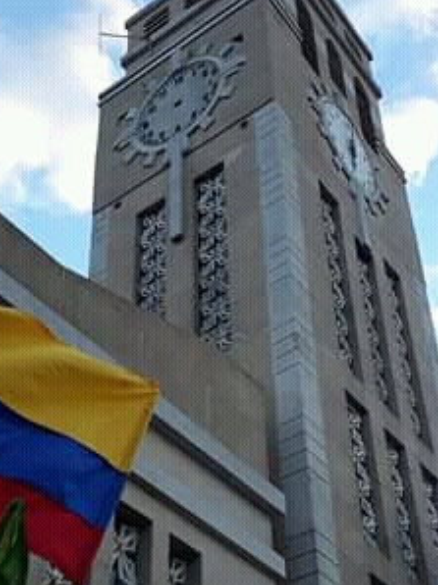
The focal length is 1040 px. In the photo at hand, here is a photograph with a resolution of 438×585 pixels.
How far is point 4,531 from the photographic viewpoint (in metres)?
4.08

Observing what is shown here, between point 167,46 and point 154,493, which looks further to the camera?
point 167,46

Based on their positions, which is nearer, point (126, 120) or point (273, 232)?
point (273, 232)

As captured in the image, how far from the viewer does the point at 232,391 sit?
12546 mm

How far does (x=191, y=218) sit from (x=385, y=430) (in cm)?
484

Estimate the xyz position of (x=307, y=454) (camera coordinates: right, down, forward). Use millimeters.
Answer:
(1103, 2021, 12853)

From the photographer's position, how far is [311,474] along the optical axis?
499 inches

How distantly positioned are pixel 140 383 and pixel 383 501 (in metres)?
8.60

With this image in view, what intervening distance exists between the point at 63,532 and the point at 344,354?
10332mm

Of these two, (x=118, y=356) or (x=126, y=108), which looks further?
(x=126, y=108)

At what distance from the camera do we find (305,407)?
13.4 metres

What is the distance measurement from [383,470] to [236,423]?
339 centimetres

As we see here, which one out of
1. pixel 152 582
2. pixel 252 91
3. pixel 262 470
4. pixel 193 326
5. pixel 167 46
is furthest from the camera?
pixel 167 46

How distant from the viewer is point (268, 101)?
1802 centimetres

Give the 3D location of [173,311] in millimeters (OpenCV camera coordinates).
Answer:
(-699, 296, 16233)

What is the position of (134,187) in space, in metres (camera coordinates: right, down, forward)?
(-1.51, -1.87, 19.01)

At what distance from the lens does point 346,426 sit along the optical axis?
1434 centimetres

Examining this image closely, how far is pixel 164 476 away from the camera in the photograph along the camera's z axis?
10319 millimetres

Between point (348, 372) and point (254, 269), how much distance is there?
2.06 meters

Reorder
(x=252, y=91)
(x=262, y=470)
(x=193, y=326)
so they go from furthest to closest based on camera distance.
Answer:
(x=252, y=91) > (x=193, y=326) > (x=262, y=470)

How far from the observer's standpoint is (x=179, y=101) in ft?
65.9

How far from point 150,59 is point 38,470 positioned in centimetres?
1726

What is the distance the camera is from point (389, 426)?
1578 centimetres
